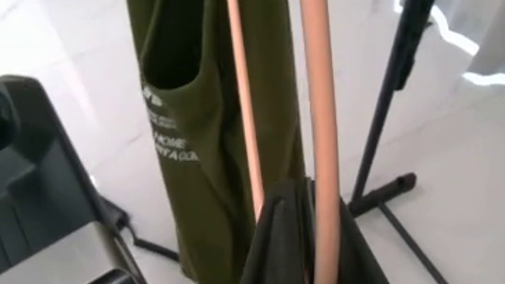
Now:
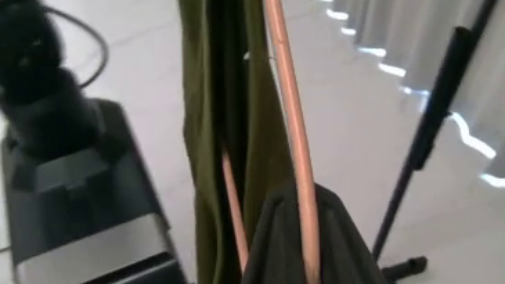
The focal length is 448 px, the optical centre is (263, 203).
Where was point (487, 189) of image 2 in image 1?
[472, 88]
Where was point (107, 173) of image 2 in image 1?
[34, 175]
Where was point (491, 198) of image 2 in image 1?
[477, 99]
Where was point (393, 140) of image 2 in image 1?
[369, 47]
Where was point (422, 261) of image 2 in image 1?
[411, 178]
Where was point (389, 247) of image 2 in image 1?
[376, 166]
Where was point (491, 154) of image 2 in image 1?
[474, 49]
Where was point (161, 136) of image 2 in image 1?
[117, 78]
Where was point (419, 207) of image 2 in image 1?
[403, 119]
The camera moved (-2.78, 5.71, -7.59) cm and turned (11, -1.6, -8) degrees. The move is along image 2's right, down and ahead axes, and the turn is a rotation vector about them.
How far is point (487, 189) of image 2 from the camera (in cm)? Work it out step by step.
Match in image 1: (472, 88)
Lens distortion: small
Corrected for the turn = (472, 88) rotated by (-11, 1.6, 8) degrees = (490, 206)
Disparity in y = 206 − 189 = 17 px
Pixels from centre = 206 − 203 = 3 px
Depth = (focal length × move down − pixels from centre × move ahead) ÷ disparity = (448 × 5.71 − 3 × (-7.59)) ÷ 17 = (2558.08 − (-22.77)) ÷ 17 = 2580.85 ÷ 17 = 151.8 cm
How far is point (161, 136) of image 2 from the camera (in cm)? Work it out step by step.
Match in image 1: (117, 78)
Lens distortion: small
Corrected for the turn = (117, 78) rotated by (-11, 1.6, 8) degrees = (148, 150)
Disparity in y = 150 − 136 = 14 px
Pixels from centre = 150 − 203 = -53 px
Depth = (focal length × move down − pixels from centre × move ahead) ÷ disparity = (448 × 5.71 − (-53) × (-7.59)) ÷ 14 = (2558.08 − 402.27) ÷ 14 = 2155.81 ÷ 14 = 154.0 cm
